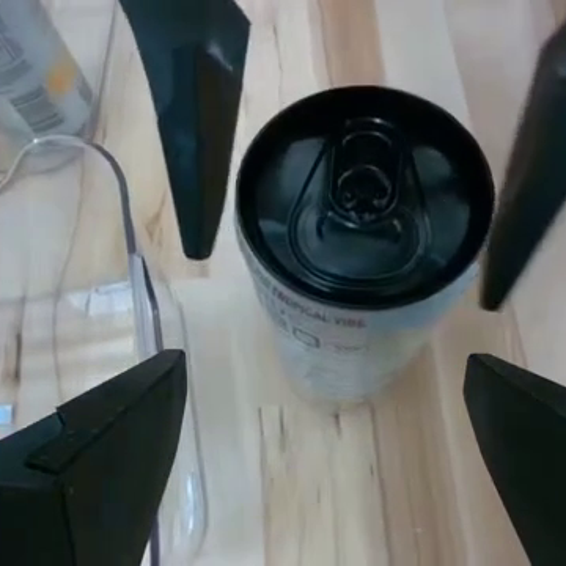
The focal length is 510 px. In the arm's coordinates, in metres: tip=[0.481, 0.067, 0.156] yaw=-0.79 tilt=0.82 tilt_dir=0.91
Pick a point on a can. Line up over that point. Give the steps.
Can: at (367, 189)
Where the gripper would land: (346, 464)
Error right in the image: about 0.011 m
Error up in the image: about 0.038 m
Image right, in the arm's axes = (cos(yaw), sin(yaw)) = (cos(-0.79), sin(-0.79)) = (0.704, -0.710)
Image up, in the arm's axes = (-sin(yaw), cos(yaw)) = (0.710, 0.704)
Move = error right * image right + error up * image up = 0.011 * (0.704, -0.710) + 0.038 * (0.710, 0.704) = (0.035, 0.019) m
Target = tip + move = (0.481, 0.067) + (0.035, 0.019) = (0.516, 0.086) m
Distance to move = sqrt(0.035^2 + 0.019^2) = 0.040 m
Lined up before the move (within 0.02 m)? 0.040 >= 0.02, so no
